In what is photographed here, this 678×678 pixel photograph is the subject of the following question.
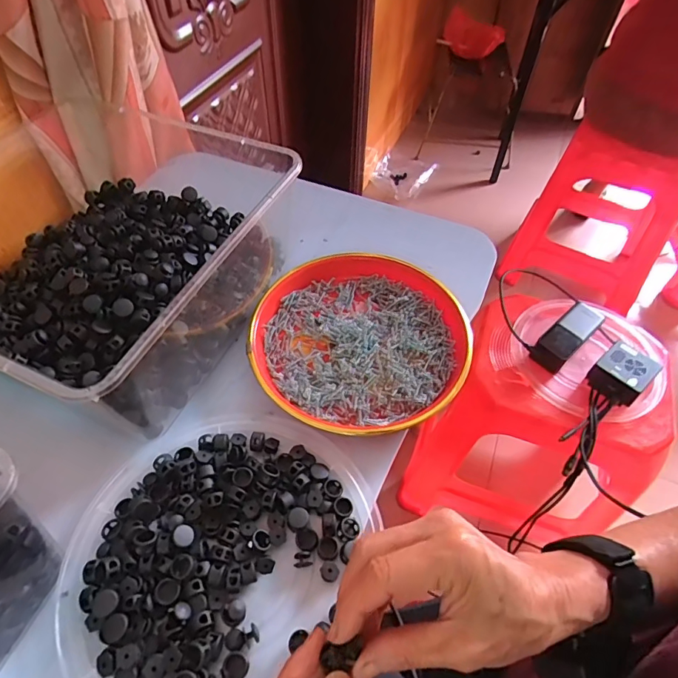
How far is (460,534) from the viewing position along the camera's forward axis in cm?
22.8

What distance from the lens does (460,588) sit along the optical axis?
218 millimetres

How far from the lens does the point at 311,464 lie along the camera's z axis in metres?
0.396

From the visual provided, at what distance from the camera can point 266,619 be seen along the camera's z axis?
332 millimetres

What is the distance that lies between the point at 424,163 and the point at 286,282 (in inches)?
65.03

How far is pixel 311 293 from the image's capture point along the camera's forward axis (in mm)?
516

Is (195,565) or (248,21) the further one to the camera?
(248,21)

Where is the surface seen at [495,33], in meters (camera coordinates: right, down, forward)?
(0.599, -1.168, 1.739)

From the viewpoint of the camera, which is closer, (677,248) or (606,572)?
(606,572)

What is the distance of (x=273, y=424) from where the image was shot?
1.383 feet

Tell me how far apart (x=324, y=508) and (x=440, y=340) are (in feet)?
0.680

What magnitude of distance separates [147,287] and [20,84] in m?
0.244

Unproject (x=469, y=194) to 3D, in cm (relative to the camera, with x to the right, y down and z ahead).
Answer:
(54.3, -60.1, 188.9)

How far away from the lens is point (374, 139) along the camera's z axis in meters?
1.903

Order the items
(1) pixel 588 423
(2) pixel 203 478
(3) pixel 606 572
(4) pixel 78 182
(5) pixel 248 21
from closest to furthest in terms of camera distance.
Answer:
(3) pixel 606 572 → (2) pixel 203 478 → (4) pixel 78 182 → (1) pixel 588 423 → (5) pixel 248 21

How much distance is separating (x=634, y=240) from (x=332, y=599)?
1.739 metres

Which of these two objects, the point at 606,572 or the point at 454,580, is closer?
the point at 454,580

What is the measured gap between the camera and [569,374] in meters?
0.745

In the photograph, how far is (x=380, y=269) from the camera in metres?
0.530

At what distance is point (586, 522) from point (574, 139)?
98.5cm

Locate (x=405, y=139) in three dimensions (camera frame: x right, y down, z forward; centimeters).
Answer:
(30.6, -92.2, 210.1)

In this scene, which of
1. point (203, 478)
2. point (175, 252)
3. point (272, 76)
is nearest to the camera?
point (203, 478)

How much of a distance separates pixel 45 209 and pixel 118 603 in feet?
1.470
